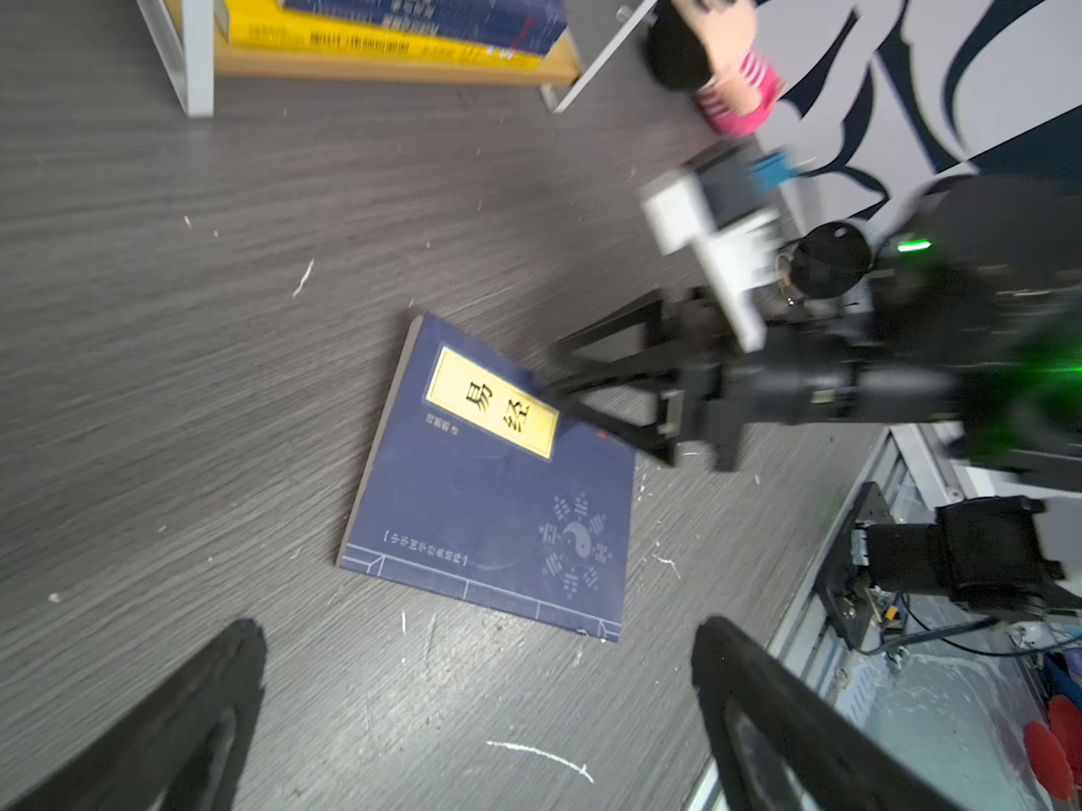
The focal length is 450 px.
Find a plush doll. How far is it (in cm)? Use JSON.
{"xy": [700, 52], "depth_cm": 46.3}
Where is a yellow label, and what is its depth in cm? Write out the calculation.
Pixel: (466, 390)
Edges: (483, 428), (507, 382)
Size in pixels = √((507 - 483)² + (428 - 382)²) = 52 px
Physical size ≈ 3.1 cm
Distance from the camera = focal length · physical size / size in pixels = 450 · 3.1 / 52 = 26.8 cm
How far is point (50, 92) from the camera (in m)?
0.201
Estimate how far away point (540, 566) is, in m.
0.272
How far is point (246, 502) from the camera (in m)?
0.205
